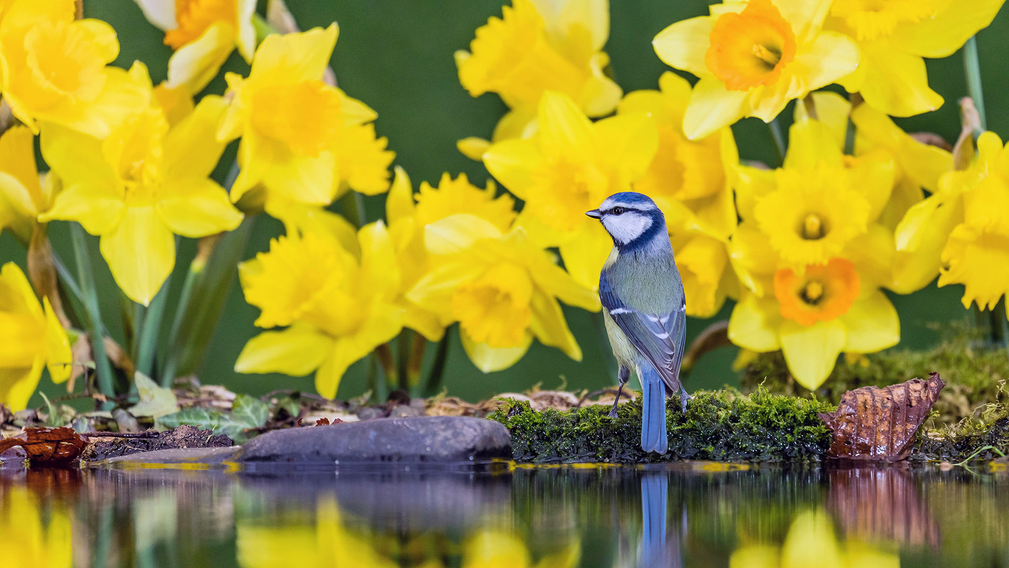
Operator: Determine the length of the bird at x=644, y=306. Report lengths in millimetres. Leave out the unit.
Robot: 112
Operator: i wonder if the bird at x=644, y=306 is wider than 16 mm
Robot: yes
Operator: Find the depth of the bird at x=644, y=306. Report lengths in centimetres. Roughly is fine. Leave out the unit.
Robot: 49
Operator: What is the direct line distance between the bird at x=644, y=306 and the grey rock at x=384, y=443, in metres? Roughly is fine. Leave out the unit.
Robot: 0.12
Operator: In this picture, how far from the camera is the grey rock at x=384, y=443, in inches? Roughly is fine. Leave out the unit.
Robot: 19
